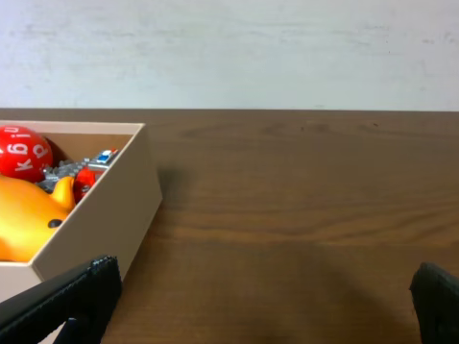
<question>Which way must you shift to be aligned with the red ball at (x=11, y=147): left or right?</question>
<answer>left</answer>
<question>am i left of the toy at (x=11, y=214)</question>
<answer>no</answer>
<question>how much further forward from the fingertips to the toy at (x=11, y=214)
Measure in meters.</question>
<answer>0.135 meters</answer>
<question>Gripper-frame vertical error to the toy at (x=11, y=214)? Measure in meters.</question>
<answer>down 0.063 meters</answer>
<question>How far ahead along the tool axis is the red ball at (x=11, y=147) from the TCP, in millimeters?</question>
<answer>210 millimeters</answer>
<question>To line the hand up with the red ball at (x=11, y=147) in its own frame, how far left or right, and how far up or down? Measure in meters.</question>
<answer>left 0.249 meters, down 0.035 meters</answer>
